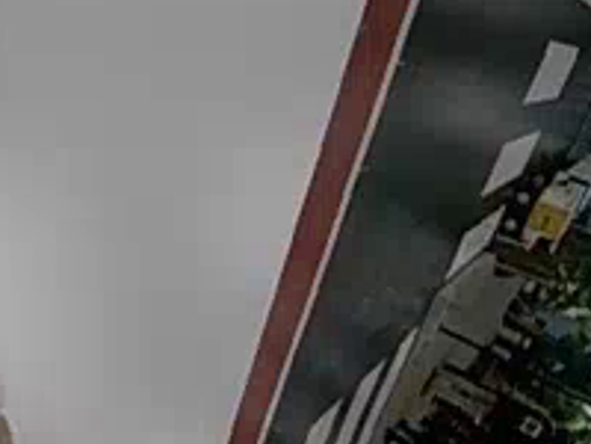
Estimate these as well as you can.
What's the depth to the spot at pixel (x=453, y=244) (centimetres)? 626.1 cm
